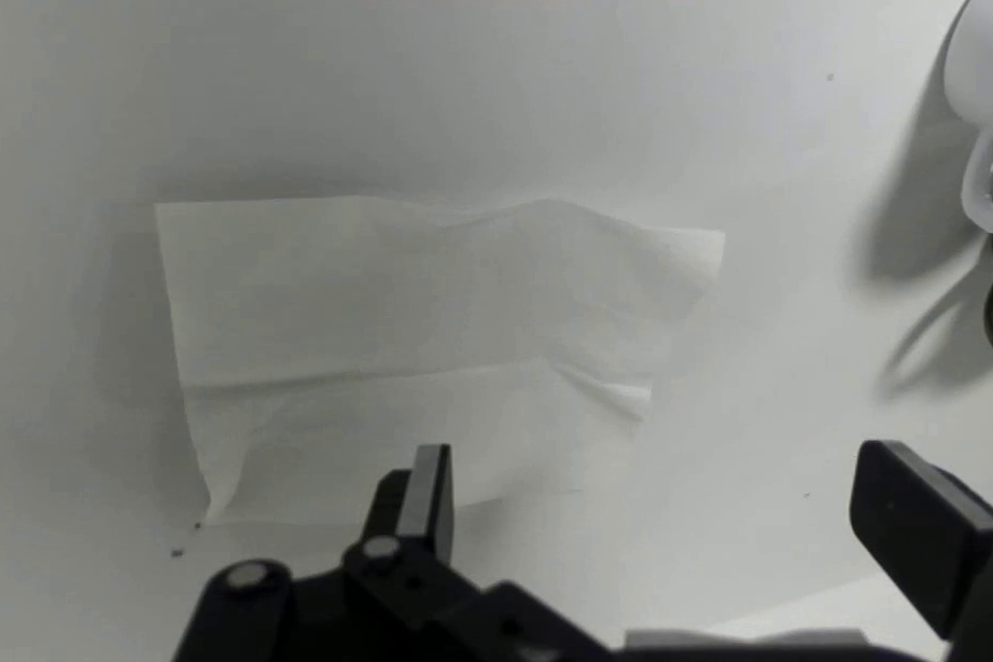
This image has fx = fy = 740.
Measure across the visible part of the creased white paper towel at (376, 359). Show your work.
Physical size ≈ 21.1 cm
Endpoints: (179, 367), (666, 348)
Size in pixels = sqrt((666 - 179)^2 + (367 - 348)^2) = 487 px
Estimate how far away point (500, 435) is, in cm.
34.9
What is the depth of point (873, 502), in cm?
15.3
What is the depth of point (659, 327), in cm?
33.8
